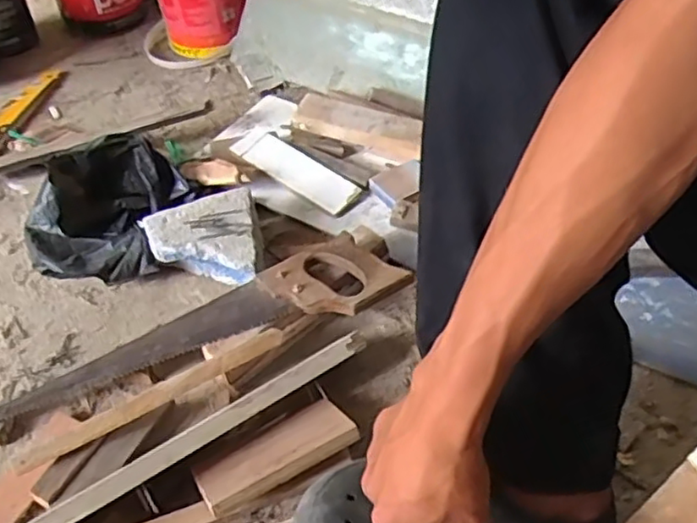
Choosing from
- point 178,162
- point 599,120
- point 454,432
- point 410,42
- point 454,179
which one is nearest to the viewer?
point 599,120

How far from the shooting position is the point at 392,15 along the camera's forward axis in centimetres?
96.8

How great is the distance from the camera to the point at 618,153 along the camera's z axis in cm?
30.0

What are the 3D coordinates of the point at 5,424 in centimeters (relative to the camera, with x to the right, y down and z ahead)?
(-32.7, 15.5, 62.0)

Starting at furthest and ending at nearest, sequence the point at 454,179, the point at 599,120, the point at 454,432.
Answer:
the point at 454,179, the point at 454,432, the point at 599,120

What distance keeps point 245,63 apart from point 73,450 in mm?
673

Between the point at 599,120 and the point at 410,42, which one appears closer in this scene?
the point at 599,120

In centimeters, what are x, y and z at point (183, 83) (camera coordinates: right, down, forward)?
(-26.3, -28.3, 103.6)

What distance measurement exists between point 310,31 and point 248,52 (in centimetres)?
11.2

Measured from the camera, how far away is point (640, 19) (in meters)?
0.29

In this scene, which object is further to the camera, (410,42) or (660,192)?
(410,42)

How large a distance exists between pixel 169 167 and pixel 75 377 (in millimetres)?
284

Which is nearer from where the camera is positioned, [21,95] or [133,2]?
[21,95]

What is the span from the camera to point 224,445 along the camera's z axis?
0.59 m

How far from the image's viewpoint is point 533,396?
454 mm

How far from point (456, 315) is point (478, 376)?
35mm

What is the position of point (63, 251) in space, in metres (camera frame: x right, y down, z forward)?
(-0.323, -0.011, 0.738)

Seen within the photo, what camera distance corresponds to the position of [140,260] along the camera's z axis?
2.388 ft

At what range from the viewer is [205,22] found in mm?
1044

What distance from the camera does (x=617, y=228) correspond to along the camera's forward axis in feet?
1.04

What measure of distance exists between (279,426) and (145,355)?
156 mm

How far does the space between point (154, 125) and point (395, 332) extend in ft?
1.45

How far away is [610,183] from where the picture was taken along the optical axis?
30.5cm
